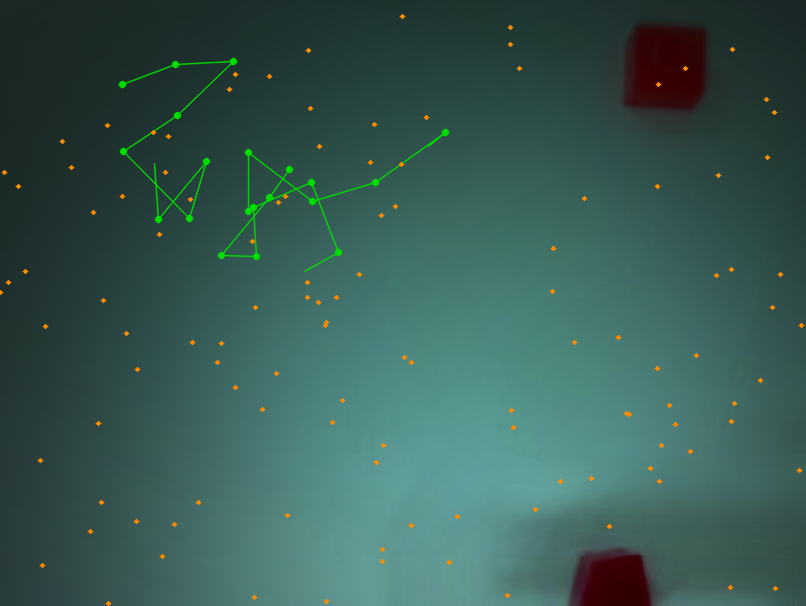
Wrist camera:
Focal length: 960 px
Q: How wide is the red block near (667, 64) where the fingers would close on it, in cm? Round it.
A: Roughly 2 cm
